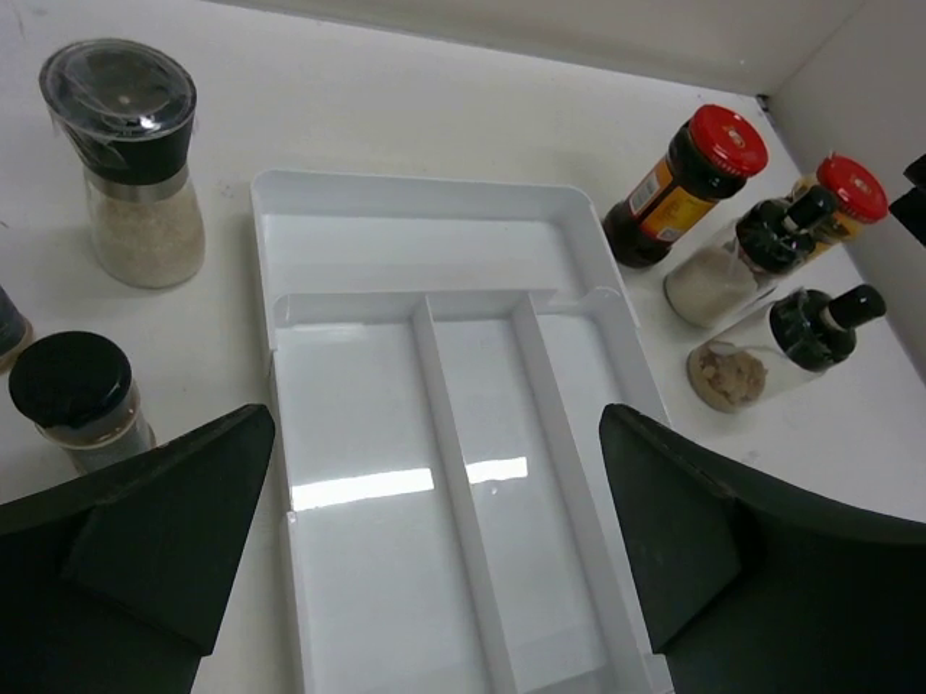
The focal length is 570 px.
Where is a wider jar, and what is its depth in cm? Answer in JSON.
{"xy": [73, 383], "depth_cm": 21.8}
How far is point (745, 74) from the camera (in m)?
0.746
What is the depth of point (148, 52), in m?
0.270
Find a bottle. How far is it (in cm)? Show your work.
Position in the image: (796, 339)
Edges: (696, 391), (880, 296)
Apparent span = sqrt((880 - 696)**2 + (391 - 296)**2) = 207 px
Physical span ~ 14.5 cm
Depth = focal length * physical span / apparent span = 570 * 14.5 / 207 = 39.9 cm
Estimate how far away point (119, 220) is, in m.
0.303
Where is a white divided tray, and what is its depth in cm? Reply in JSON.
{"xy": [455, 343], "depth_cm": 40.8}
